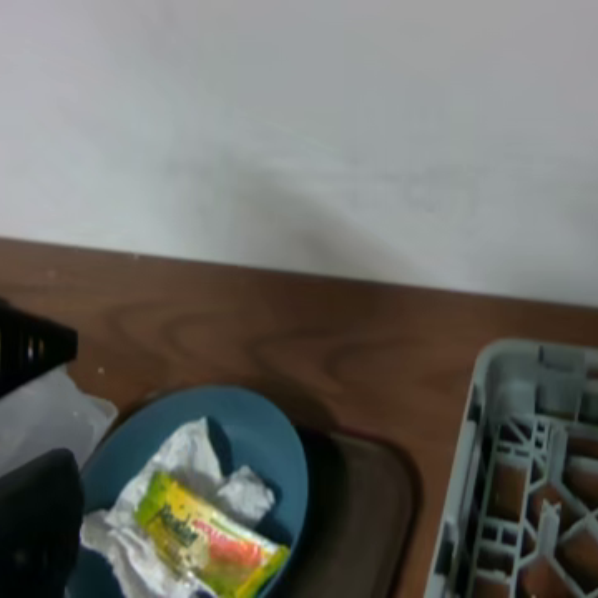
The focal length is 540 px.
The TCP must translate sideways to align with the yellow-green snack wrapper at (208, 547), by 10.1 cm to the left.
For the jaws to point directly at the yellow-green snack wrapper at (208, 547), the camera frame direction is down.
Along where the gripper points, the separation between its tips and the yellow-green snack wrapper at (208, 547) is 22.1 cm.
